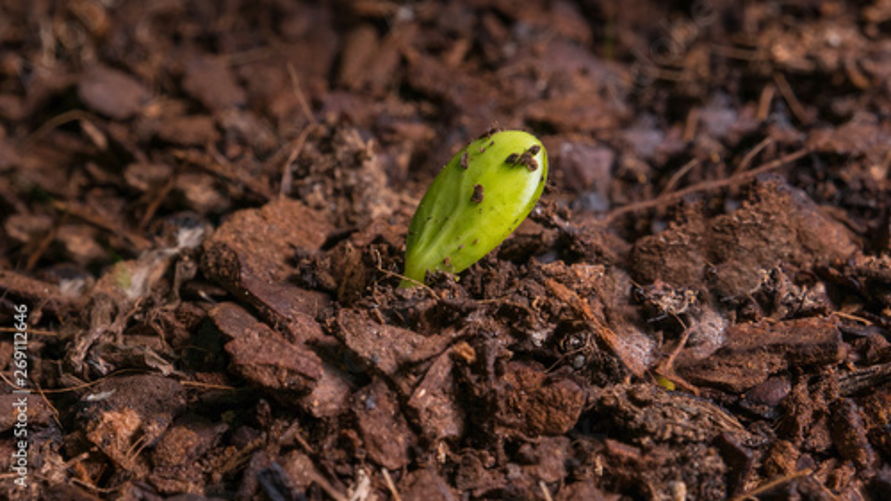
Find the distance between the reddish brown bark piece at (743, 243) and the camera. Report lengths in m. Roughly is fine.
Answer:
The reddish brown bark piece at (743, 243) sits about 0.11 m away.
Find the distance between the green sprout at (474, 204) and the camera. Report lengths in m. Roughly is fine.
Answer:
The green sprout at (474, 204) sits about 0.10 m away.
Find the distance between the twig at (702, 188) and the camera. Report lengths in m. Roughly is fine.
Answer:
The twig at (702, 188) sits about 0.12 m away.
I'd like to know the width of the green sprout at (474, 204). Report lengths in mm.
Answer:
Maybe 10 mm.
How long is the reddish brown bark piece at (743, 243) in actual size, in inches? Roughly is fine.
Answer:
It measures roughly 1 in.
